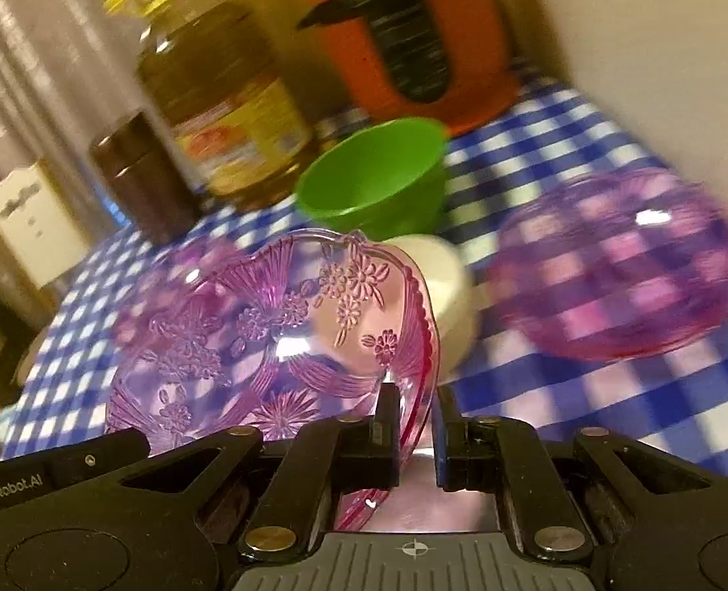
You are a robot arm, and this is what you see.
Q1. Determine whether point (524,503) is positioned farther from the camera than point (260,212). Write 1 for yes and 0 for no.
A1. 0

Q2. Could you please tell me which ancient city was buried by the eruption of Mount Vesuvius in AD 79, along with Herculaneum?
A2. Pompeii

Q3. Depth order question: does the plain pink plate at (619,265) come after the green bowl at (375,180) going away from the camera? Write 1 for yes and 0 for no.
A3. 0

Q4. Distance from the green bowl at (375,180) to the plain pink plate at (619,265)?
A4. It's about 26.9 centimetres.

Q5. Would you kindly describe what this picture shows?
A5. A robotic gripper holds a translucent pink dish with a raised flower design above a table with a blue and white cloth, where other dishes, a green bowl and a large bottle of yellowish liquid also stand.

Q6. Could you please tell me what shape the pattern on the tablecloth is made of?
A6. Checks, or small squares

